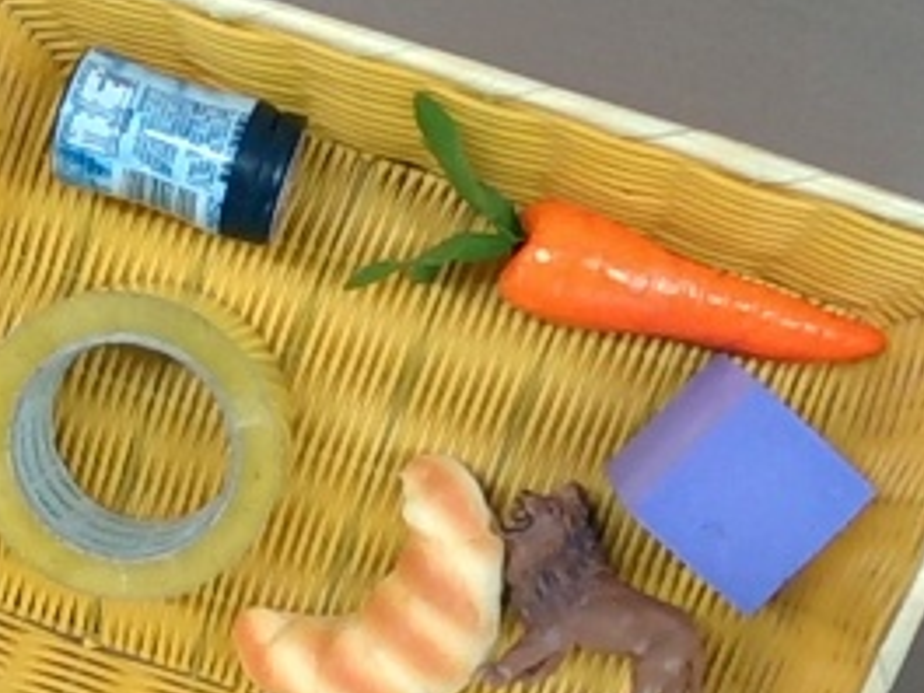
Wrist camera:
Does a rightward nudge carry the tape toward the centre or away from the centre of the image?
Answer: toward the centre
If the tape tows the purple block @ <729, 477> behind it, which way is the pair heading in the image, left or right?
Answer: left
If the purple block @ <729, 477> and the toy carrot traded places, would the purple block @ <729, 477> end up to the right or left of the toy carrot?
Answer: left
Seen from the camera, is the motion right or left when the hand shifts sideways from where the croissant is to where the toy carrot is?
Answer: right
